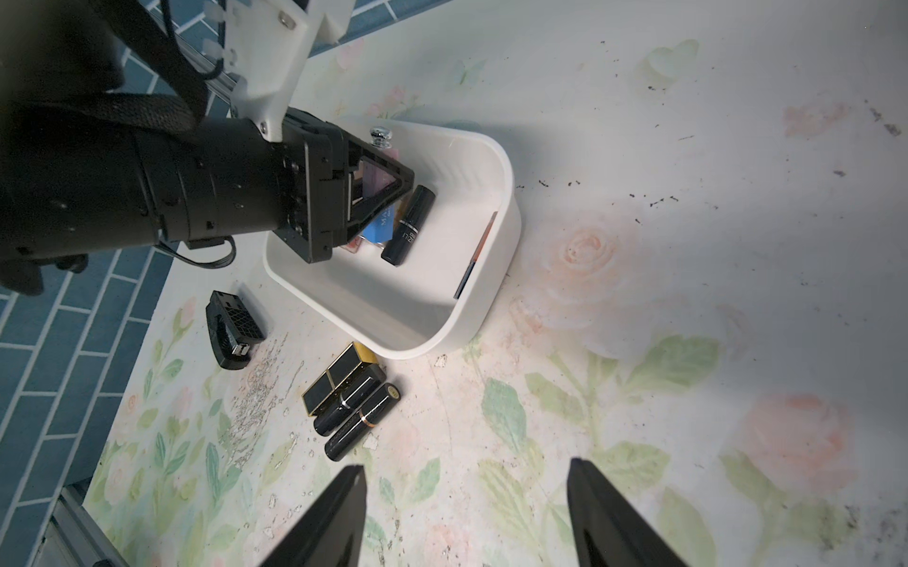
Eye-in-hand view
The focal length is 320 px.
1. Report the distance the lipstick at (364,420) lies ahead of the fingertips along the gripper's heading. Answer in cm. No need to be exact.
13
2. how much left or right till im lined up with the lipstick at (364,420)
Answer in cm. No need to be exact. Count left as positive.
8
